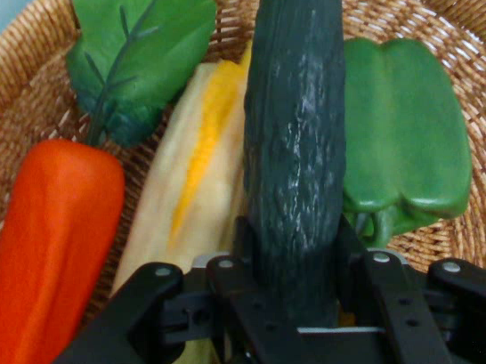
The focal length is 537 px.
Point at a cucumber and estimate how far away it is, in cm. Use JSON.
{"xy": [294, 140], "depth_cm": 16.7}
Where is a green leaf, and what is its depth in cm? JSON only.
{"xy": [143, 46], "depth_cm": 22.0}
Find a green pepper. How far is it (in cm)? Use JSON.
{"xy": [401, 140], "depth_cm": 21.1}
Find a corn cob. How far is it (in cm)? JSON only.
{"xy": [191, 184], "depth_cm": 20.6}
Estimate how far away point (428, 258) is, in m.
0.266
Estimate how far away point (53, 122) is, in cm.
23.4
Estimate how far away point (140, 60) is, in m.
0.222
